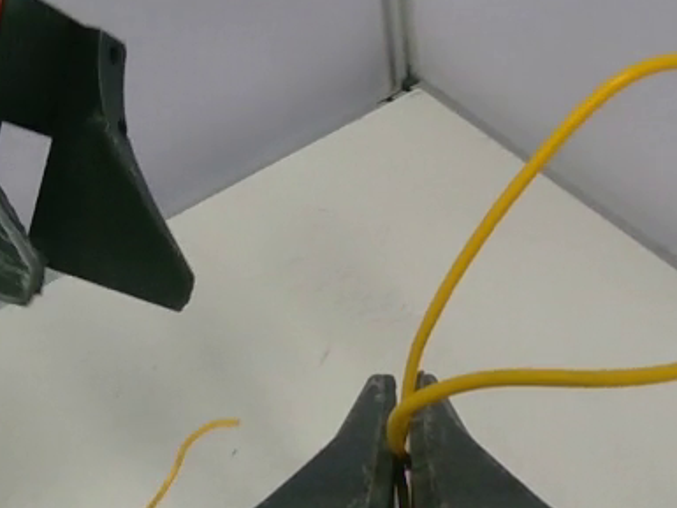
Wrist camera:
- line length point [549, 312] to point [262, 218] (millimetres): 322
- farther object (point [262, 218] | point [155, 429]): point [262, 218]
- true distance point [262, 95] to point [452, 461] (millimetres): 836
- camera depth of point [549, 312] (millimetres): 691
